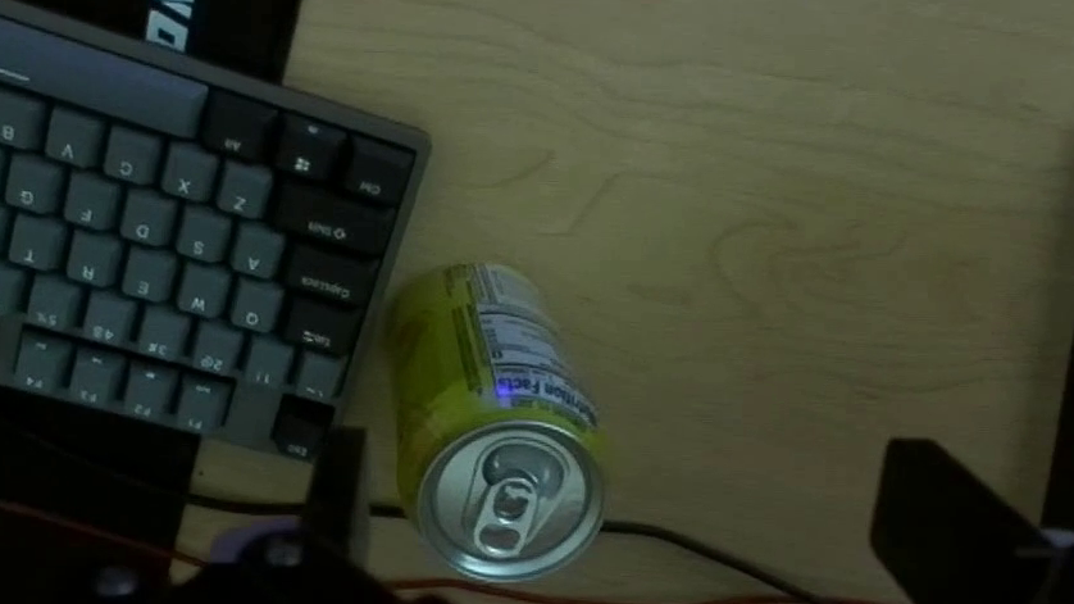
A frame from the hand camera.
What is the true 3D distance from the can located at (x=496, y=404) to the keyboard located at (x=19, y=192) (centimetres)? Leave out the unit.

18.2

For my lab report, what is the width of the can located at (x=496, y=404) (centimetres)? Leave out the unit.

6.2

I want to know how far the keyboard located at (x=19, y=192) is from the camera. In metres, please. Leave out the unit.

0.320

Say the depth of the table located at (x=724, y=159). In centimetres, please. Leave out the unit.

36.1

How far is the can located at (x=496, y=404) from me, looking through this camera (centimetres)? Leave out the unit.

26.9

